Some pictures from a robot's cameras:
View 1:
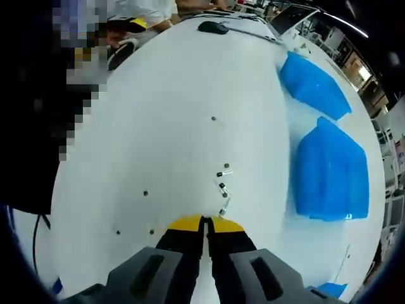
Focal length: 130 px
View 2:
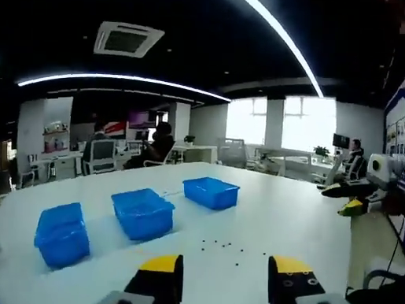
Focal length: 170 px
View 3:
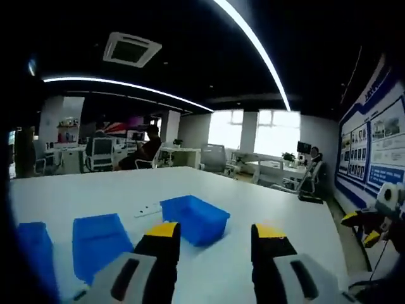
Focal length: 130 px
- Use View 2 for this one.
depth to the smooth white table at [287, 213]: 16.2 inches
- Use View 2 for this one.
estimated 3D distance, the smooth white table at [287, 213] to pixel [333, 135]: 170.0 inches
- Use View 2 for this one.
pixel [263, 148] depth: 189.2 inches
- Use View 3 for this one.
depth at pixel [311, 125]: 135.5 inches
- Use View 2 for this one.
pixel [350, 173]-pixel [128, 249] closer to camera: pixel [128, 249]
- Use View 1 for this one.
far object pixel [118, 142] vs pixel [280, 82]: pixel [280, 82]
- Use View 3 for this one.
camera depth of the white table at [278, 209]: 19.3 inches
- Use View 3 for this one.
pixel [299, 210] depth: 18.9 inches
